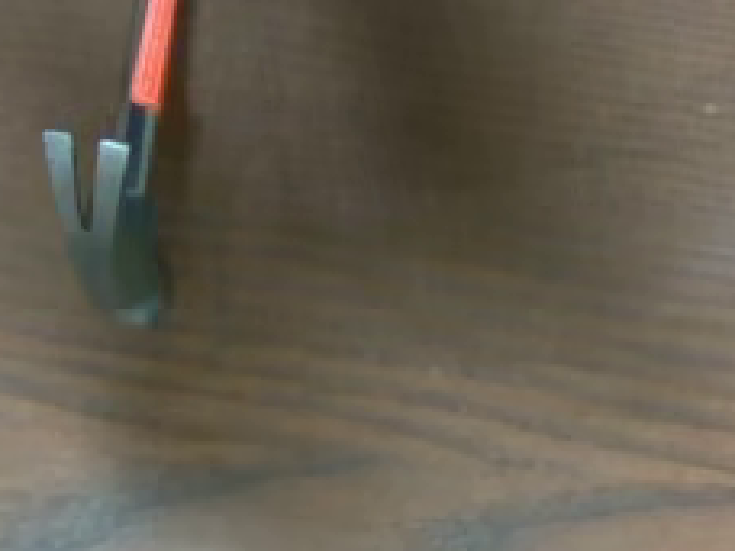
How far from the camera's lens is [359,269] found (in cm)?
26.3

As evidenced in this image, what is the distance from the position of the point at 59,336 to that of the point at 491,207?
0.366 ft

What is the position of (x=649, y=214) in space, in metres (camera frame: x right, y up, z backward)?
(0.073, 0.015, -0.272)

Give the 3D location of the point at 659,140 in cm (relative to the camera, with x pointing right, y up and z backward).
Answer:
(7.6, 3.5, -27.6)

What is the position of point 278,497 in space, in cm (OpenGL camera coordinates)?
(-2.1, -5.4, -25.0)

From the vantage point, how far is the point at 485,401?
259 mm

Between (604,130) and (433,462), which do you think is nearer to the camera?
(433,462)

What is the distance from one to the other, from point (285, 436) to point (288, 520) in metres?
0.02

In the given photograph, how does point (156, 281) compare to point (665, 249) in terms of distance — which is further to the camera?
point (665, 249)

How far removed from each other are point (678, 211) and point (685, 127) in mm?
23

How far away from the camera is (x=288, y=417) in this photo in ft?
0.83

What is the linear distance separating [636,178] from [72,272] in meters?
0.14

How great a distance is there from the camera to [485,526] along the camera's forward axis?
0.25m

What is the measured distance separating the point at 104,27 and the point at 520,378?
5.37 inches

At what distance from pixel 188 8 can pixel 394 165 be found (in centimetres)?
6.6

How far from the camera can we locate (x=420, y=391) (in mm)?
258

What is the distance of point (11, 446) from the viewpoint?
0.25 m

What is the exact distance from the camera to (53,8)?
27.0 cm

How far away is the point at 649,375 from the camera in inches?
10.37

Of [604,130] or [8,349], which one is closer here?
[8,349]

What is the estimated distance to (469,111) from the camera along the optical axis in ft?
0.90
